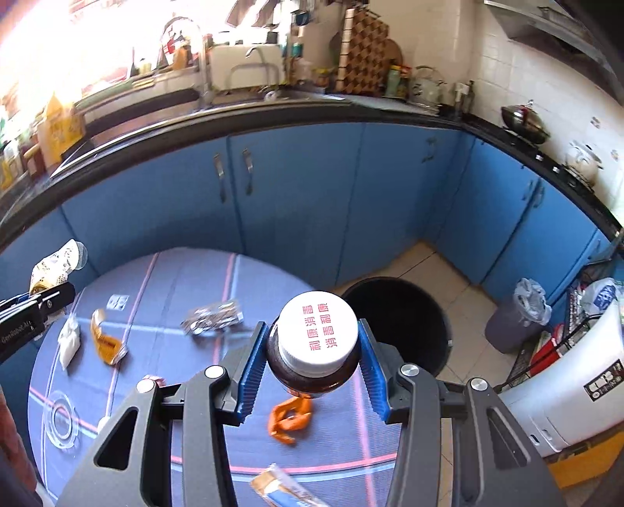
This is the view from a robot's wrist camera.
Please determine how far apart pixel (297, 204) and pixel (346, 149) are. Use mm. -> I'd say 206 mm.
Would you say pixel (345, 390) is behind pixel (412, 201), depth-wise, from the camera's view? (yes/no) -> No
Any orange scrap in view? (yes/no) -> Yes
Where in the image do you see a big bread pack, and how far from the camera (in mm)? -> This photo doesn't show any big bread pack.
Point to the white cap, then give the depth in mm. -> (317, 339), 78 mm
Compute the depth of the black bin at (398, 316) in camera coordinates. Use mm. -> 489 mm.
